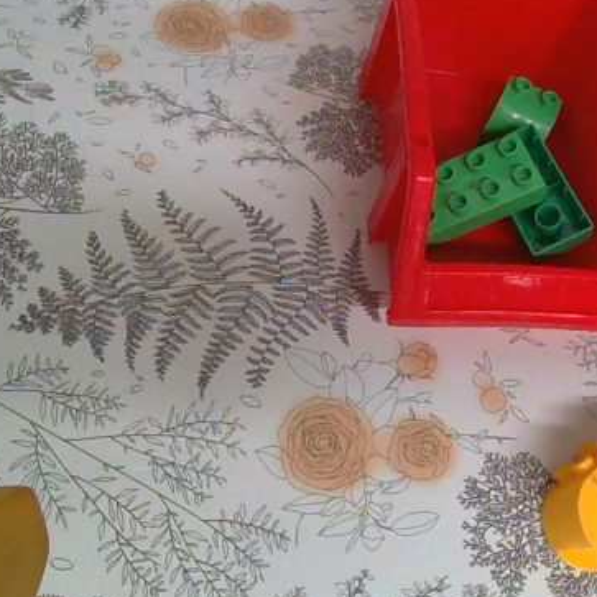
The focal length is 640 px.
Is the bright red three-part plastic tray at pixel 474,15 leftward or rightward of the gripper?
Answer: right
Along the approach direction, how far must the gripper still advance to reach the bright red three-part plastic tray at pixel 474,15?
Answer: 29.1 centimeters
